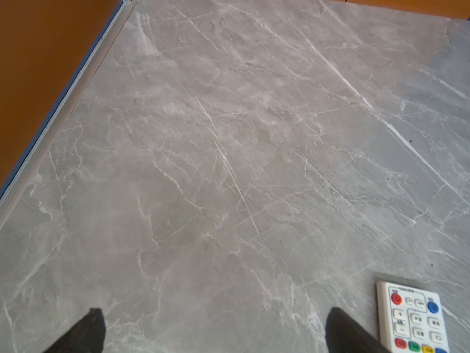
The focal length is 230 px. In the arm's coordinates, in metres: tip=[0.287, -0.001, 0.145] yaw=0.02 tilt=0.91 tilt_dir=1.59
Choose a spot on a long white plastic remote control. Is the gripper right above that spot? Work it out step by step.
Long white plastic remote control: at (411, 321)
Where the gripper would land: (214, 314)
Offset right in the picture ~ 0.172 m
Offset up in the picture ~ -0.006 m
Picture right, in the arm's axes = (cos(yaw), sin(yaw)) = (cos(0.02), sin(0.02)) = (1.000, 0.020)
Picture up, in the arm's axes = (-sin(yaw), cos(yaw)) = (-0.020, 1.000)
Move = offset right * picture right + offset up * picture up = 0.172 * (1.000, 0.020) + (-0.006) * (-0.020, 1.000) = (0.172, -0.003) m
Target = tip + move = (0.287, -0.001) + (0.172, -0.003) = (0.459, -0.004) m
Distance to move = sqrt(0.172**2 + (-0.003)**2) = 0.172 m
Lined up (within 0.02 m)? 0.172 >= 0.02, so no
